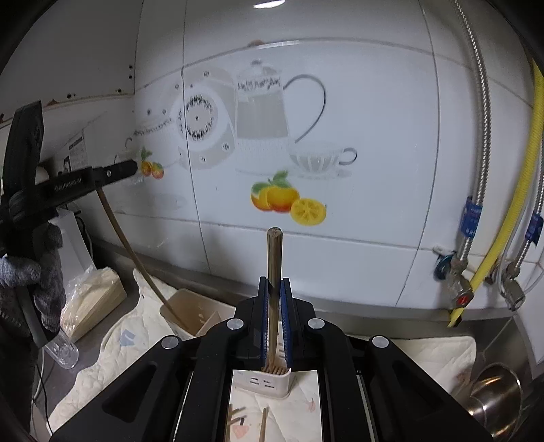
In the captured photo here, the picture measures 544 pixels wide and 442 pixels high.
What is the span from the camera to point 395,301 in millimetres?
273

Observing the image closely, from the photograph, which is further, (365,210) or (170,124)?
(170,124)

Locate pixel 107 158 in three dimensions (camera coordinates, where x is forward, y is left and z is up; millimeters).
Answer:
(346, 373, 166)

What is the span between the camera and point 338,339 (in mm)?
66

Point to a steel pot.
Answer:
[493,398]

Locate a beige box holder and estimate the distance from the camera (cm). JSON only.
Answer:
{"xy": [185, 303], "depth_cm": 29.7}

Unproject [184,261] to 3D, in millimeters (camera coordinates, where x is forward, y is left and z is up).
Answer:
(391, 174, -60)

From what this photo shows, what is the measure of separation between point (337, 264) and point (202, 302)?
20.3 cm

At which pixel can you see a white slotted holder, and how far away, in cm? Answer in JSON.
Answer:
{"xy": [253, 386], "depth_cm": 24.8}

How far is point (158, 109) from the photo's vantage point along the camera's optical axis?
25.6 centimetres

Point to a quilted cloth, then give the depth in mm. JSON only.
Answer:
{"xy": [112, 357], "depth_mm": 279}

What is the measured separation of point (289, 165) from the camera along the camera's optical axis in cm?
24.0

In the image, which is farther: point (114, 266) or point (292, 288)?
point (114, 266)

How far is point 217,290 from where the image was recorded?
0.347 metres

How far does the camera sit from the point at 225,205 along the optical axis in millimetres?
297

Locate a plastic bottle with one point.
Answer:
(63, 350)

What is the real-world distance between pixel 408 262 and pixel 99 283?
2.232 feet

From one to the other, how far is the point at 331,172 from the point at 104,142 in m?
0.478

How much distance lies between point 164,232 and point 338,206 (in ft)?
1.047

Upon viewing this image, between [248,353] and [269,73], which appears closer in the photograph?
[248,353]

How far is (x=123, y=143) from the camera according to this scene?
1.020 feet

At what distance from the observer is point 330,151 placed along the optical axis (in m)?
0.217

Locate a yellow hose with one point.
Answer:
(520, 204)
